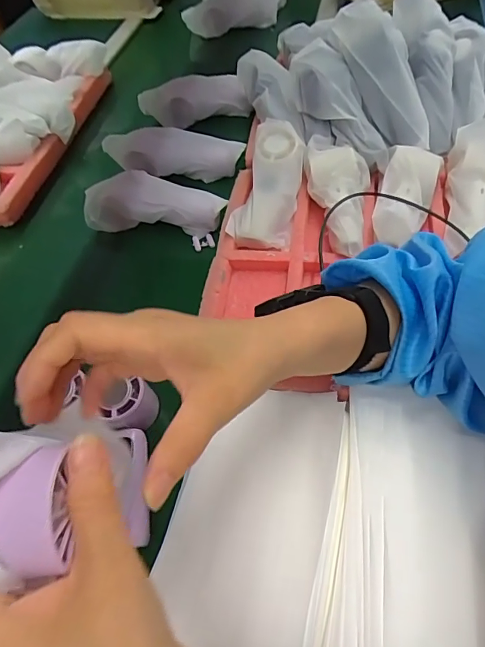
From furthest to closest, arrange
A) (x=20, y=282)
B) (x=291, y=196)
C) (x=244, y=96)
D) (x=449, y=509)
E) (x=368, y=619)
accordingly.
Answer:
(x=244, y=96), (x=20, y=282), (x=291, y=196), (x=449, y=509), (x=368, y=619)

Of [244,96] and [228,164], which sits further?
[244,96]

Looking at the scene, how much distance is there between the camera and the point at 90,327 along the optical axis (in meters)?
0.213

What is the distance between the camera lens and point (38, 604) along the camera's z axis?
0.167m

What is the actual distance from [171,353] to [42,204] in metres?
0.549

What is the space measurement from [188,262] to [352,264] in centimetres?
33.9

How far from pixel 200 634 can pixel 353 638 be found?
10.4cm

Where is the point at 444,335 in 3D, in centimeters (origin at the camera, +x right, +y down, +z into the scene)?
(15.5, 1.0, 32.2)

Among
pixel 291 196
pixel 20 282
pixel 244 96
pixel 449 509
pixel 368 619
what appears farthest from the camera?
pixel 244 96

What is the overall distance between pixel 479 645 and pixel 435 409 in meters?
0.167

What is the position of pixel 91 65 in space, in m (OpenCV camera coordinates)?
(-0.266, -0.456, 0.790)

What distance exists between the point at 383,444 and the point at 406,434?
2.3 cm

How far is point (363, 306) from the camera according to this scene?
317mm

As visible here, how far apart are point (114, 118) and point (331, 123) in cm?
50.3

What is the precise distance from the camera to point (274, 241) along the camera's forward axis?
0.512 m

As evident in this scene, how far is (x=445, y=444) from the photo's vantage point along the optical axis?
0.345 meters

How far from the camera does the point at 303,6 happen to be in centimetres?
133.2

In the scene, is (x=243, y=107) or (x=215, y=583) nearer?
(x=215, y=583)

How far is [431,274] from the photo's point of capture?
1.057 ft

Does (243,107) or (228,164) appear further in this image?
(243,107)

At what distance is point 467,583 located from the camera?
30.0 cm

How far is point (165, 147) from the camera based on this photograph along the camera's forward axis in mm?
612

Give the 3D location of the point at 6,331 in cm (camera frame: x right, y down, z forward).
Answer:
(-31.6, 1.1, 60.1)
